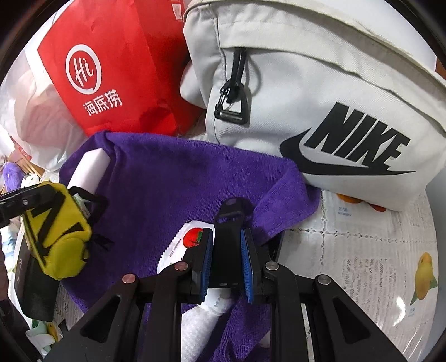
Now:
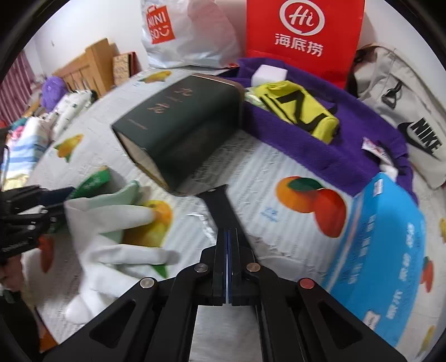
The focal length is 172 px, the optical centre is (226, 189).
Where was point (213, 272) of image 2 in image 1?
on the gripper
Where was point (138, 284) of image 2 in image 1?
on the gripper
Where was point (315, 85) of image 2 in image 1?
[134, 146]
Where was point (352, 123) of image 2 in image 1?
[177, 194]
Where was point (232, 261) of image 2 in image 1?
on the gripper
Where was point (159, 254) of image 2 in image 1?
out of view
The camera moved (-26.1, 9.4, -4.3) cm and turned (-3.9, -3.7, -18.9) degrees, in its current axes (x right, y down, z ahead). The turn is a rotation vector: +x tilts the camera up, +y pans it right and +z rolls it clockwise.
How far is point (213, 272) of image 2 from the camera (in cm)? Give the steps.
Match in image 1: it moves with the camera, so can't triangulate
Estimated depth ≈ 7.9 cm
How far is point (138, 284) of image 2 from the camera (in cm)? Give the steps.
Match in image 1: it moves with the camera, so can't triangulate
Estimated depth ≈ 6.2 cm
